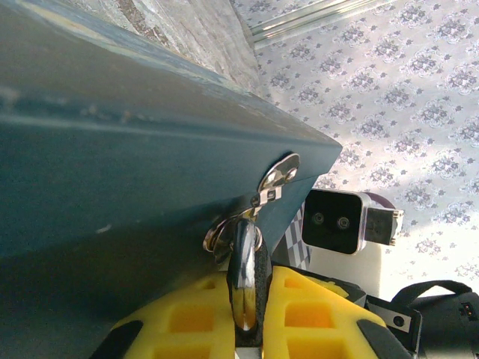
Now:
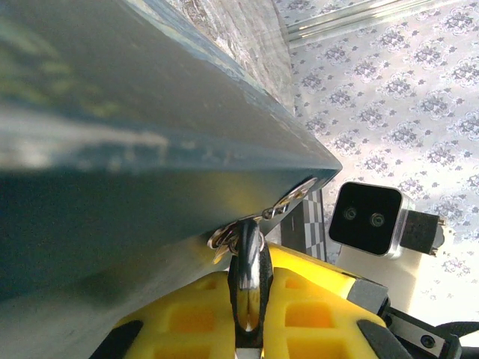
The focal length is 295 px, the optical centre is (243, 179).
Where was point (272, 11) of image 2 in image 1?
[234, 17]
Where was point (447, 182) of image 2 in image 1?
[414, 169]
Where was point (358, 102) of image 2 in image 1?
[326, 98]
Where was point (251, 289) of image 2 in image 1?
moved
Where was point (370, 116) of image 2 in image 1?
[338, 111]
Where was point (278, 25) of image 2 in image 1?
[241, 29]
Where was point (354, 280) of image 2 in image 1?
hidden
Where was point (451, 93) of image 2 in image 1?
[411, 83]
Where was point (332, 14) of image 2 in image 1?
[294, 13]
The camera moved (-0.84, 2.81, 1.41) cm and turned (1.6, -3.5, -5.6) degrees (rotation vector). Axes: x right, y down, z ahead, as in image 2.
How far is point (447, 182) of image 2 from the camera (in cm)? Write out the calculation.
Same point in image 1: (414, 169)
Lens distortion: small
Corrected for the turn = (414, 169) rotated by (-1.6, 3.5, 5.6) degrees = (439, 195)
Parallax in y = 195 - 182 = 13 px
Pixels from centre = 195 - 179 = 16 px
Depth = (focal length × move down - pixels from centre × move ahead) / parallax = (295 × 2.81 - 16 × 1.41) / 13 = (828.95 - 22.56) / 13 = 806.39 / 13 = 62.0 cm
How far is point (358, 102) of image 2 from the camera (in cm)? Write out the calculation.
Same point in image 1: (326, 98)
Lens distortion: small
Corrected for the turn = (326, 98) rotated by (-1.6, 3.5, 5.6) degrees = (352, 115)
Parallax in y = 115 - 102 = 13 px
Pixels from centre = 115 - 179 = -64 px
Depth = (focal length × move down - pixels from centre × move ahead) / parallax = (295 × 2.81 - (-64) × 1.41) / 13 = (828.95 - (-90.24)) / 13 = 919.19 / 13 = 70.7 cm
